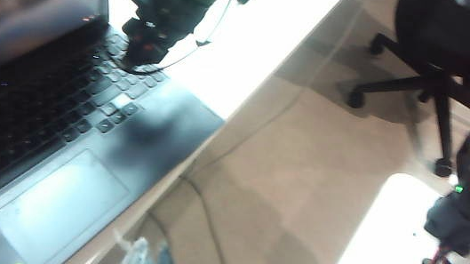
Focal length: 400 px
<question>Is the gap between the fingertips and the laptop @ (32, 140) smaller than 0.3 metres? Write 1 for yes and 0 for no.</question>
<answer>0</answer>
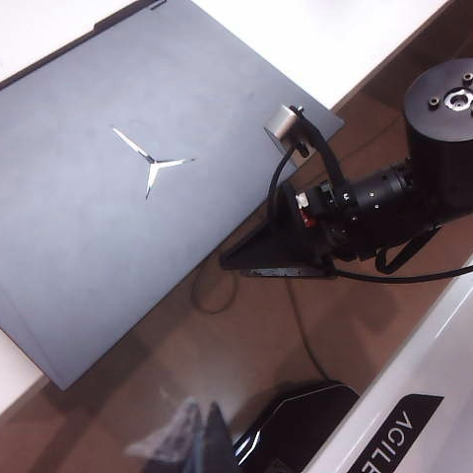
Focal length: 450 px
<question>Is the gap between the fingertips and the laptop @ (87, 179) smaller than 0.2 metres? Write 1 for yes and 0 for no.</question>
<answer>0</answer>
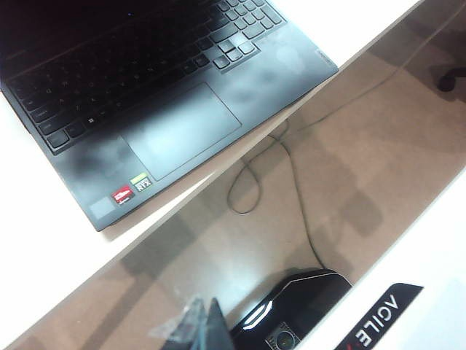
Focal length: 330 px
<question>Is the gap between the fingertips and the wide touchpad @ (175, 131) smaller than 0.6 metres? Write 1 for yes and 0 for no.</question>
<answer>1</answer>
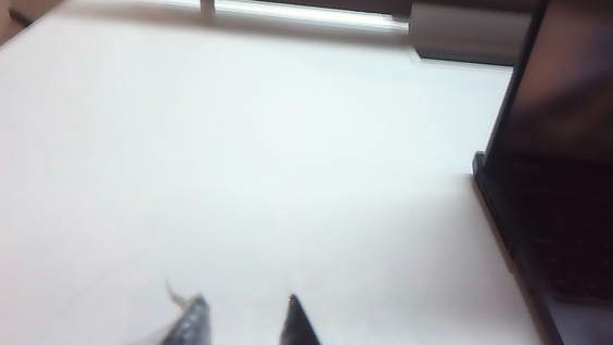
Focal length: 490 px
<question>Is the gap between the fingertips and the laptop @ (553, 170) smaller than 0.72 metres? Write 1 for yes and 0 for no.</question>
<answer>1</answer>
